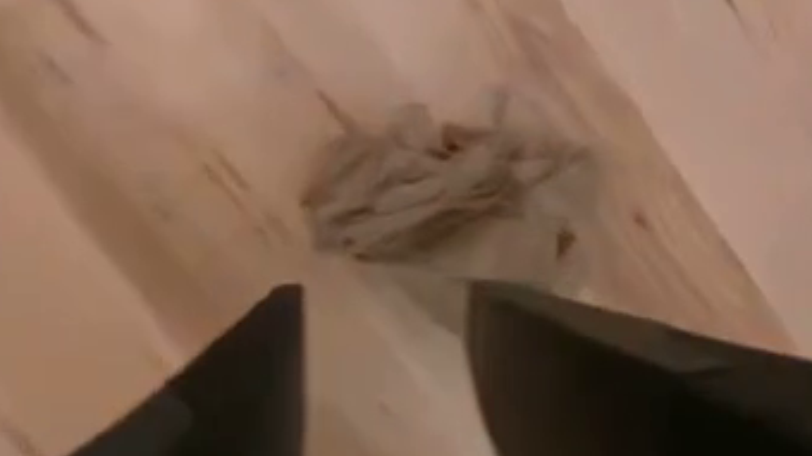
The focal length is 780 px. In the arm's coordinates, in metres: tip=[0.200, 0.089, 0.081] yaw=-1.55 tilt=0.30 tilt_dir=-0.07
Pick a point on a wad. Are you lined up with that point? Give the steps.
Wad: at (433, 180)
Where the gripper would land: (344, 228)
Gap right in the image ≈ 0.023 m
Gap up in the image ≈ 0.013 m
Image right, in the arm's axes = (cos(yaw), sin(yaw)) = (cos(-1.55), sin(-1.55)) = (0.021, -1.000)
Image up, in the arm's axes = (-sin(yaw), cos(yaw)) = (1.000, 0.021)
Move = gap right × image right + gap up × image up = 0.023 × (0.021, -1.000) + 0.013 × (1.000, 0.021) = (0.013, -0.023) m
Goal = tip + move = (0.200, 0.089) + (0.013, -0.023) = (0.213, 0.066) m
Length of the move = √(0.013² + (-0.023)²) = 0.026 m
Lined up (within 0.02 m)? 0.026 ≥ 0.02, so no
